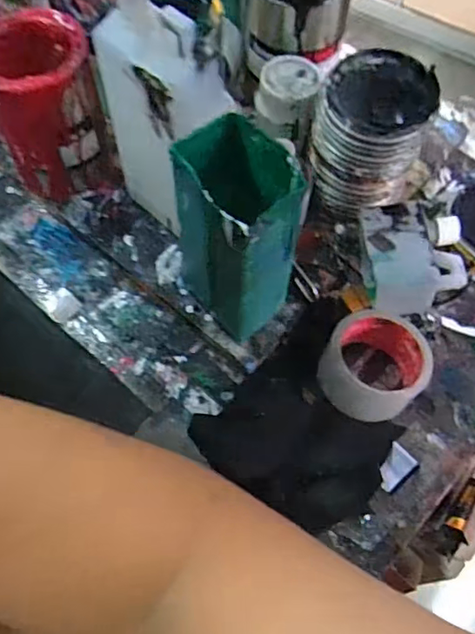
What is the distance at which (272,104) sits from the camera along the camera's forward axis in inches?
22.51

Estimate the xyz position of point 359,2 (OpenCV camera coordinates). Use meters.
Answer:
(0.458, -1.176, 2.166)

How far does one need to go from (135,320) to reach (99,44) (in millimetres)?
246

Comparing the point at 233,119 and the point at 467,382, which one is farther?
the point at 467,382

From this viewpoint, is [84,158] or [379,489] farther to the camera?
[84,158]

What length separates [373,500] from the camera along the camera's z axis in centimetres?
47.3

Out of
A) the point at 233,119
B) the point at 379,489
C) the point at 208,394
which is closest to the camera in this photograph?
the point at 233,119

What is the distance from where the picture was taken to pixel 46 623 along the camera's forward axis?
204 mm

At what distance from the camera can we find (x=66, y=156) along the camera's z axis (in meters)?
0.57

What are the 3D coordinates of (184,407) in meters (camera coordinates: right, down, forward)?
(-0.050, 0.086, 0.516)

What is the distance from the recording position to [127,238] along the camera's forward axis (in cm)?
59.4

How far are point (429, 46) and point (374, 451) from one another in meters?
1.94

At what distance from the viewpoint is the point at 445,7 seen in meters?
1.90

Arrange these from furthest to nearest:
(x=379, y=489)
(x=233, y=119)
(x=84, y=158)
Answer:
(x=84, y=158) > (x=379, y=489) > (x=233, y=119)

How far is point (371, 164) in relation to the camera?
0.52m

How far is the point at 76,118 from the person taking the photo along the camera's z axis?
21.38 inches

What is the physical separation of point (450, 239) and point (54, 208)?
0.42 m

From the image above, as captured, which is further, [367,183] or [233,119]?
[367,183]

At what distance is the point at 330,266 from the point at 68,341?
27.9cm

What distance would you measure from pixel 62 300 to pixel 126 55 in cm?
24.6

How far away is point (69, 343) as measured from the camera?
1.797 feet

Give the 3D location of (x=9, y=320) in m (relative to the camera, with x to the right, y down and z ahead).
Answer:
(-0.233, 0.005, 0.556)

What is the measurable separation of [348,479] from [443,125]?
0.43 meters
